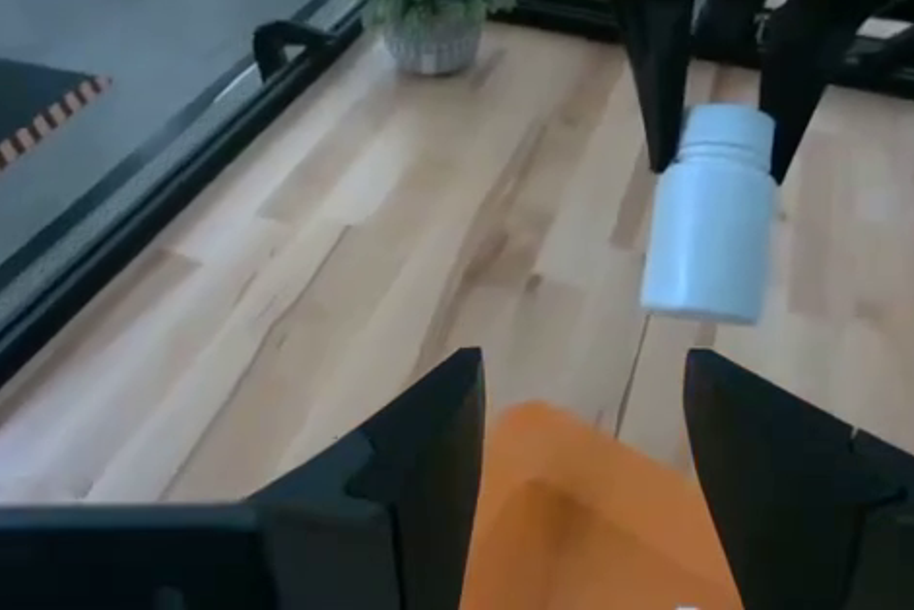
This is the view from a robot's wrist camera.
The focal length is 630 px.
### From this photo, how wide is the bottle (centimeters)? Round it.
4 cm

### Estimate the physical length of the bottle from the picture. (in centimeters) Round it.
7 cm

